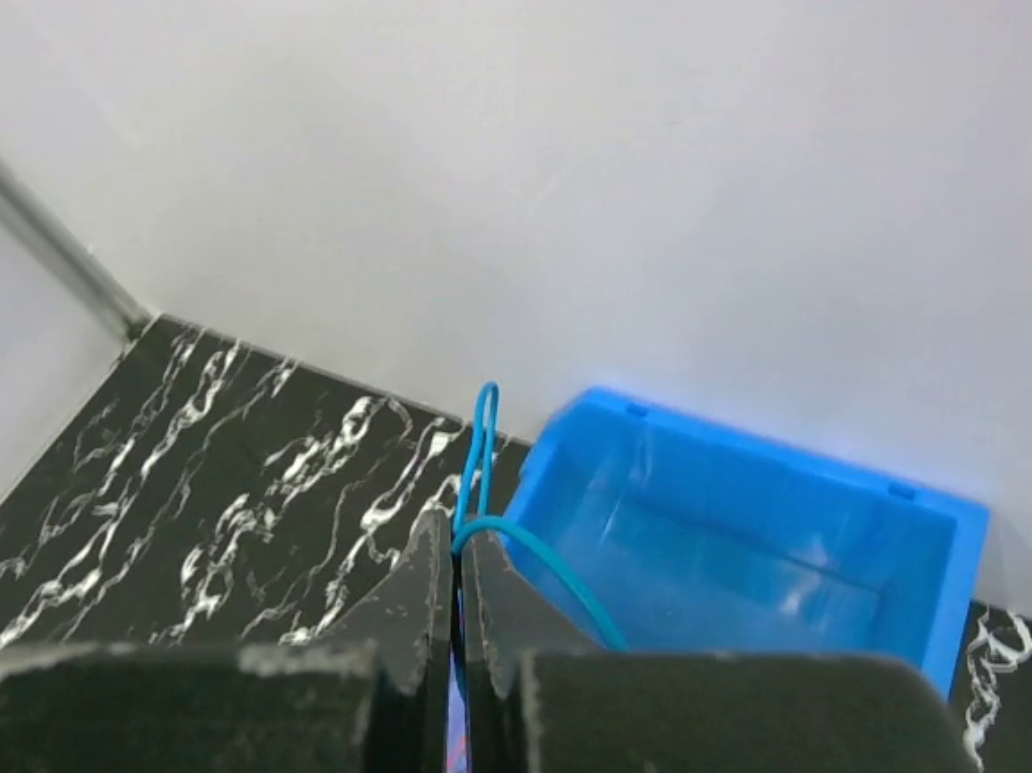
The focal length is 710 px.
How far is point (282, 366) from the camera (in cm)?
62.7
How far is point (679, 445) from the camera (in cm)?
39.3
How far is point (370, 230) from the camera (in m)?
0.389
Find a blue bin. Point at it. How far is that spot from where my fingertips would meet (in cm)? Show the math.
Where the fingertips would meet: at (456, 529), depth ≈ 14.9 cm
Blue bin: at (715, 537), depth ≈ 45.6 cm
Ahead = object depth − fingertip depth = 45.6 − 14.9 = 30.7 cm
Right of the fingertips ≈ 16.4 cm
Down from the fingertips ≈ 4.5 cm
Straight-line distance = √(ahead² + right² + down²) = √(30.7² + 16.4² + 4.5²) = 35.1 cm
